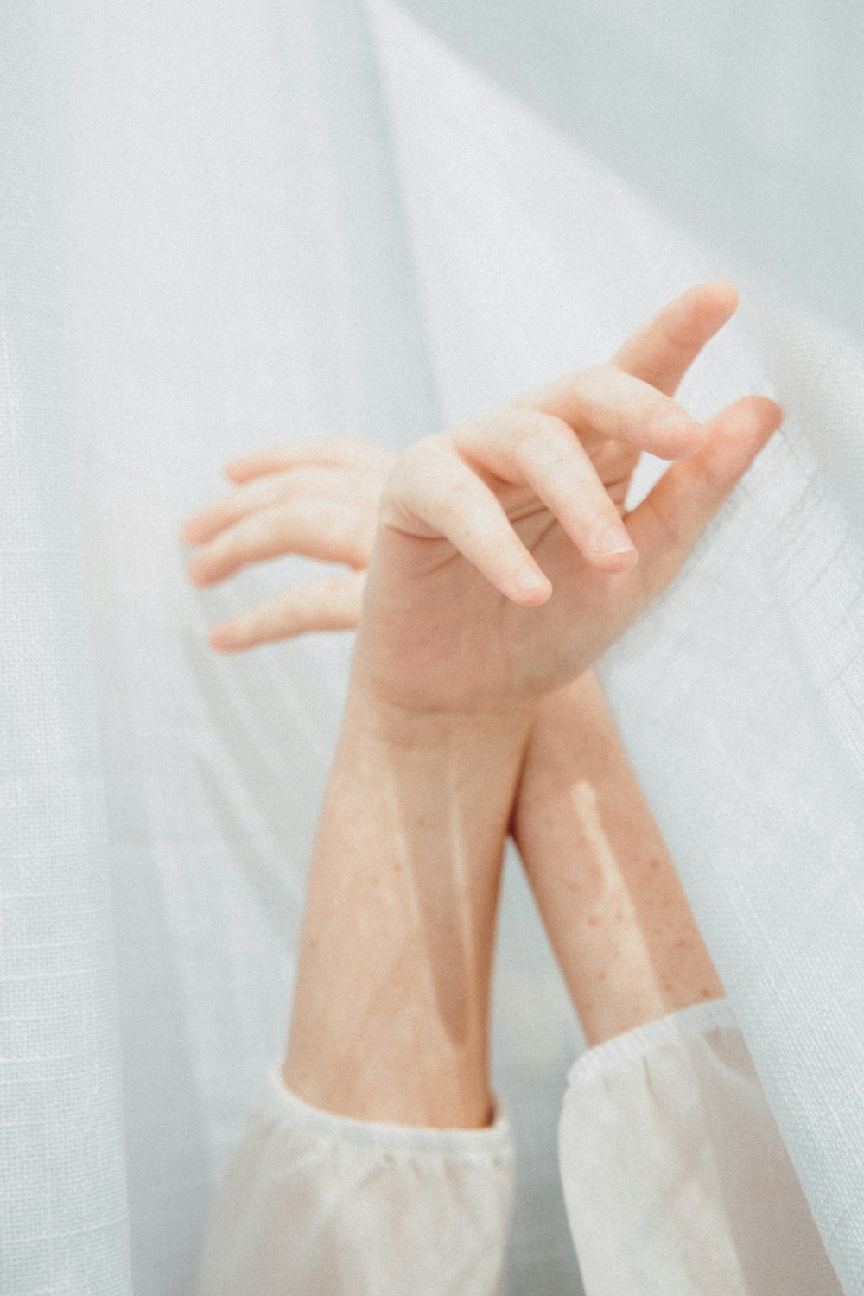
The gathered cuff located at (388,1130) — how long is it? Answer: About 8.0 centimeters.
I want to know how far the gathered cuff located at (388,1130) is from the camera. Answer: About 55.8 centimeters.
